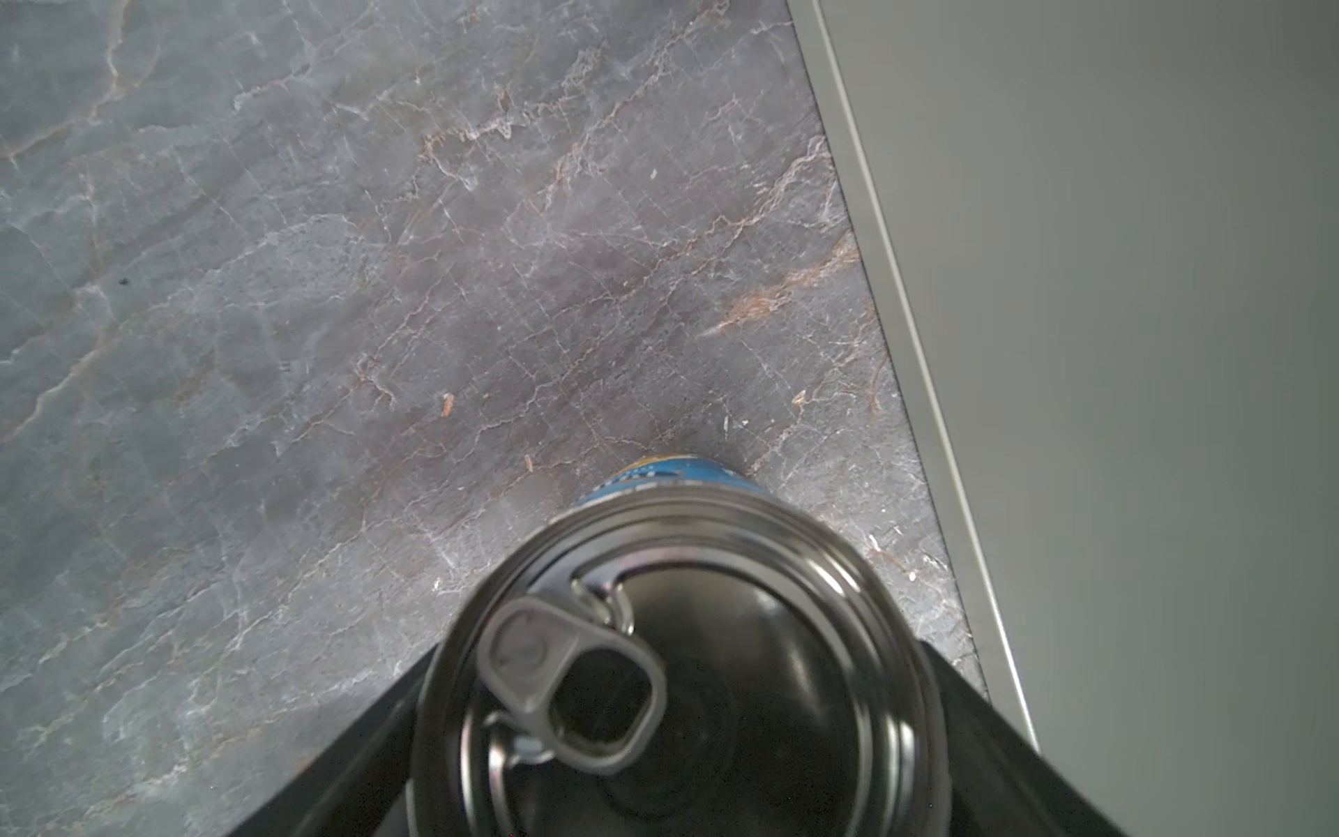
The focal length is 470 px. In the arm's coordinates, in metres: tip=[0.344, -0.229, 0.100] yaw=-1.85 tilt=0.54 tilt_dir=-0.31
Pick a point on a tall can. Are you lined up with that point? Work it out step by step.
Tall can: at (681, 653)
Spot straight below the gripper: (674, 674)
Offset right in the image ≈ 0.000 m
Offset up in the image ≈ 0.009 m
Image right, in the arm's axes = (cos(yaw), sin(yaw)) = (cos(-1.85), sin(-1.85)) = (-0.276, -0.961)
Image up, in the arm's axes = (-sin(yaw), cos(yaw)) = (0.961, -0.276)
Move = offset right · image right + offset up · image up = 0.000 · (-0.276, -0.961) + 0.009 · (0.961, -0.276) = (0.009, -0.002) m
New position = tip + move = (0.344, -0.229) + (0.009, -0.002) = (0.353, -0.231) m
Length of the move = √(0.009² + (-0.002)²) = 0.009 m
Lined up (within 0.02 m)? 0.009 < 0.02, so yes
